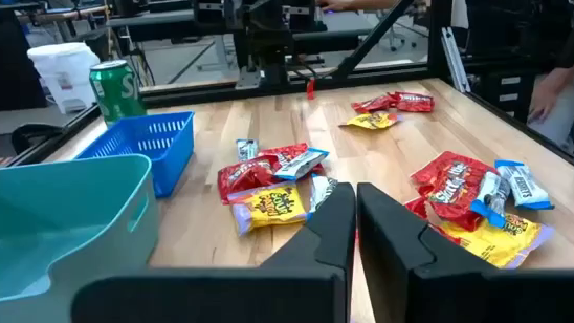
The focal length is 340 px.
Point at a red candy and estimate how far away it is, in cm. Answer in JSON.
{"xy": [411, 102], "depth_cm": 59.8}
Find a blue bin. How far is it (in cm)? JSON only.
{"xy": [155, 135], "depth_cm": 50.8}
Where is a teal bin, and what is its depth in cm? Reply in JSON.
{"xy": [73, 209], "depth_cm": 34.8}
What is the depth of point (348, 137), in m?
0.52
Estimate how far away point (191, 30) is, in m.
1.03
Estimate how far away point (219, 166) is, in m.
0.47
